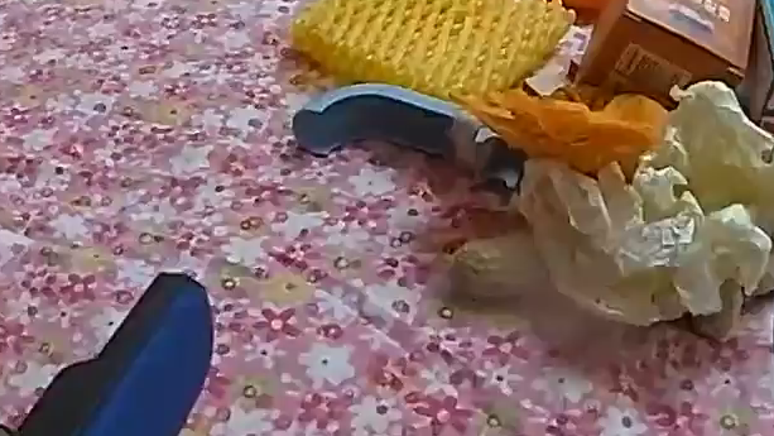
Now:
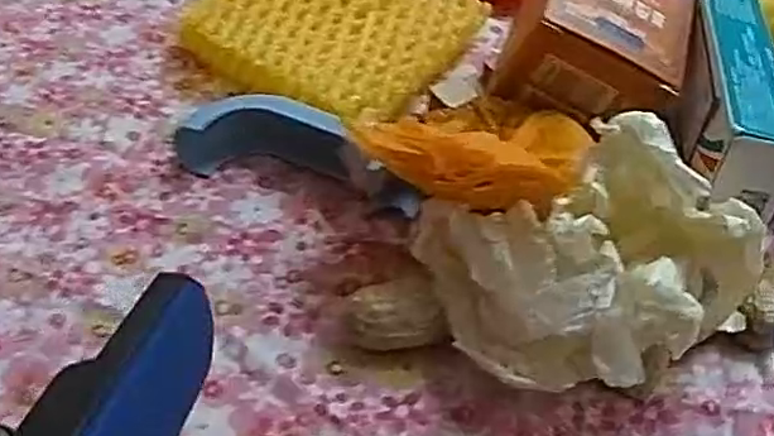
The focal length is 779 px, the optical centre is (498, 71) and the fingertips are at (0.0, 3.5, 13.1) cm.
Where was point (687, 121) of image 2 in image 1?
[752, 99]
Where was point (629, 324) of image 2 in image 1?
[708, 258]
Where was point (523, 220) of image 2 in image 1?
[613, 178]
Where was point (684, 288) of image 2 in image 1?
[755, 226]
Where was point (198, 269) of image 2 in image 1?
[317, 233]
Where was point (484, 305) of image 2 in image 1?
[580, 252]
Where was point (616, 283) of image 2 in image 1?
[696, 224]
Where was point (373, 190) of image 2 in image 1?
[478, 164]
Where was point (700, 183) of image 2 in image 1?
[765, 139]
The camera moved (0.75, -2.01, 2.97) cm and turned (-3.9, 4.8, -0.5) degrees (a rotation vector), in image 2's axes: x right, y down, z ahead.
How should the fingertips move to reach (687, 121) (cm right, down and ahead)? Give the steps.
Same point in image 1: (752, 99)
Lens distortion: small
Without the rotation = (752, 99) rotated by (3.9, -4.8, 0.5) degrees = (681, 48)
Parallax in y = 48 - 121 = -73 px
Pixels from centre = 48 - 71 = -23 px
Depth = (focal length * move down - pixels from centre * move ahead) / parallax = (779 * (-2.01) - (-23) * 2.97) / (-73) = (-1565.79 - (-68.31)) / (-73) = -1497.48 / (-73) = 20.5 cm
Right of the camera: about 5.1 cm
Down from the camera: about 1.4 cm
From the fingertips = (right, down, depth) - fingertips = (5.1, 1.4, 20.5) - (0.0, 3.5, 13.1) = (5.1, -2.1, 7.4) cm
Would the fingertips close on that exact spot? no
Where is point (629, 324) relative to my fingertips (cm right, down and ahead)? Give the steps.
Same point in image 1: (708, 258)
Lens distortion: small
Without the rotation = (708, 258) rotated by (3.9, -4.8, 0.5) degrees = (636, 201)
Parallax in y = 201 - 324 = -123 px
Pixels from centre = 201 - 71 = 130 px
Depth = (focal length * move down - pixels from centre * move ahead) / parallax = (779 * (-2.01) - 130 * 2.97) / (-123) = (-1565.79 - 386.1) / (-123) = -1951.89 / (-123) = 15.9 cm
Right of the camera: about 2.8 cm
Down from the camera: about 5.4 cm
From the fingertips = (right, down, depth) - fingertips = (2.8, 5.4, 15.9) - (0.0, 3.5, 13.1) = (2.8, 1.9, 2.8) cm
Would the fingertips close on that exact spot? no
